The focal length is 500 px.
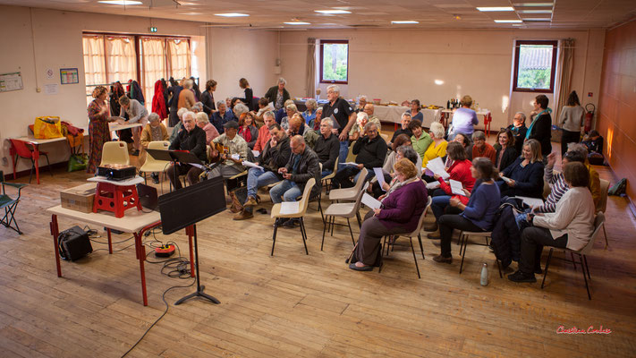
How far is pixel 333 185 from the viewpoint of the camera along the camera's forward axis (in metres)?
7.68

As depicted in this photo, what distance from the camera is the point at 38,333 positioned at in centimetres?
415

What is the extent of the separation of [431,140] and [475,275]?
2.86 metres

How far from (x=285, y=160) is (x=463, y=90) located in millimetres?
9690

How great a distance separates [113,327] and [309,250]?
2.36 metres

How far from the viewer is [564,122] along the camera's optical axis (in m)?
10.1

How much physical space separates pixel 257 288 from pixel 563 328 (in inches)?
109

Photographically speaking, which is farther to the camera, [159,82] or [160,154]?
[159,82]

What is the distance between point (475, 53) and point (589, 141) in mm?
4874

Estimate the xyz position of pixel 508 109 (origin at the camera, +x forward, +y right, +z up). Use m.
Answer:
(14.51, 5.53, 2.01)

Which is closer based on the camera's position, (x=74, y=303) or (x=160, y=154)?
(x=74, y=303)

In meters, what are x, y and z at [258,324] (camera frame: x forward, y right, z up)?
(4.29, -0.51, -1.25)

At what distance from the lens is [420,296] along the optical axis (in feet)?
15.8

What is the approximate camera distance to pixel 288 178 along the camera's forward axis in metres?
6.52

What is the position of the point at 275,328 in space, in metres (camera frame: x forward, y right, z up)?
(4.23, -0.36, -1.26)

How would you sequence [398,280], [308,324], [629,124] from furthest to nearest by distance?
[629,124] > [398,280] > [308,324]

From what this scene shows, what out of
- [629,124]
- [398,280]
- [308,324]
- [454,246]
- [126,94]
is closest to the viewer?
[308,324]

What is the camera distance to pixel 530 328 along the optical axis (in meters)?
4.26

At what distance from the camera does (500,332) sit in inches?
165

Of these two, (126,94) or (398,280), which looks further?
(126,94)

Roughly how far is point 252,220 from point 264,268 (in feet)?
5.27

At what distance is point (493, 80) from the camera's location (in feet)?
47.7

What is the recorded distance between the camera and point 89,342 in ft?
13.2
